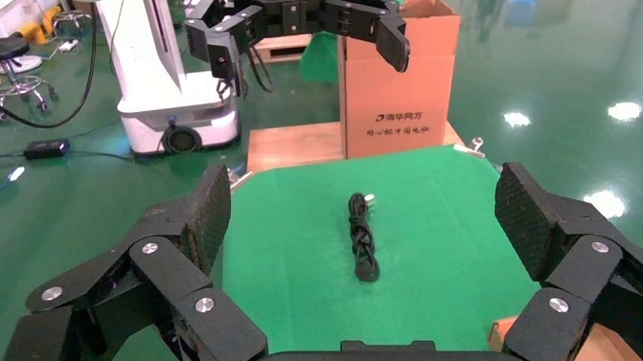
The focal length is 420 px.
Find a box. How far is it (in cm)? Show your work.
Position in the image: (394, 110)
Edges: (341, 77), (452, 75)
Span in the image = √((452 − 341)² + (77 − 75)²) = 111 px
Physical span ≈ 39.1 cm
Distance = focal length × physical span / span in the image = 420 × 39.1 / 111 = 147.9 cm
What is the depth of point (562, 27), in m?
3.31
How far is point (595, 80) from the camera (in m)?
2.54
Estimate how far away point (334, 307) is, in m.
0.65
